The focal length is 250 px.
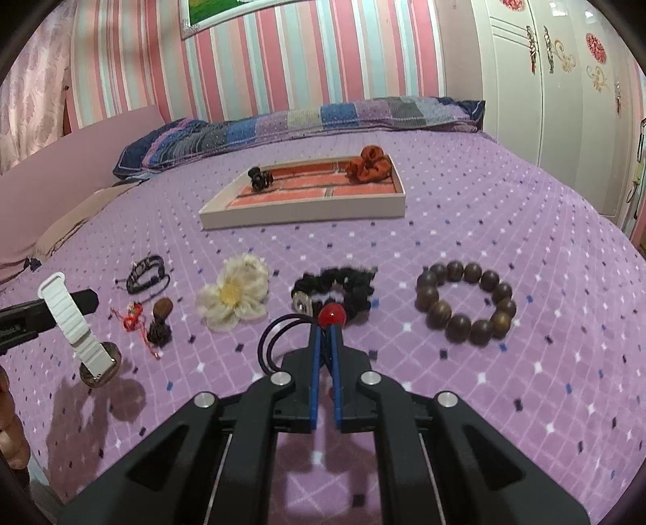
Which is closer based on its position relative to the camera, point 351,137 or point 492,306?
point 492,306

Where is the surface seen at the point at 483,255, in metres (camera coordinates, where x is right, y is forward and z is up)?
(0.183, 0.242, 0.011)

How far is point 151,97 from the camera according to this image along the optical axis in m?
1.431

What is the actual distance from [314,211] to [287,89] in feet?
5.255

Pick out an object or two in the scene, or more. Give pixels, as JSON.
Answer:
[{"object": "black hair tie", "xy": [274, 339]}]

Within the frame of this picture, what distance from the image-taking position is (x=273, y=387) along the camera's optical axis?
2.87 inches

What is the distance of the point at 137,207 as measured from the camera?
2.129ft

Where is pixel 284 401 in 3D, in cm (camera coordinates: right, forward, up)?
(-1.3, 7.1, -4.4)

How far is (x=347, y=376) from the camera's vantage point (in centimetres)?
8.3

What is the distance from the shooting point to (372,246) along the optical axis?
287 millimetres

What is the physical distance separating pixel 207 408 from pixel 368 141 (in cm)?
91.9

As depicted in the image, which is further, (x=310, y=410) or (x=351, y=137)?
(x=351, y=137)

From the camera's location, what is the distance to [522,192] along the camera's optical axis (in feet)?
1.192

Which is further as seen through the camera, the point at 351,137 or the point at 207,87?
the point at 207,87

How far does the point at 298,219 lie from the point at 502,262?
0.908 feet

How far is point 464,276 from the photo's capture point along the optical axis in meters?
0.218

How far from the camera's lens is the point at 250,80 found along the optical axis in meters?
1.391

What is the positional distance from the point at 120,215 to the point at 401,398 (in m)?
0.922
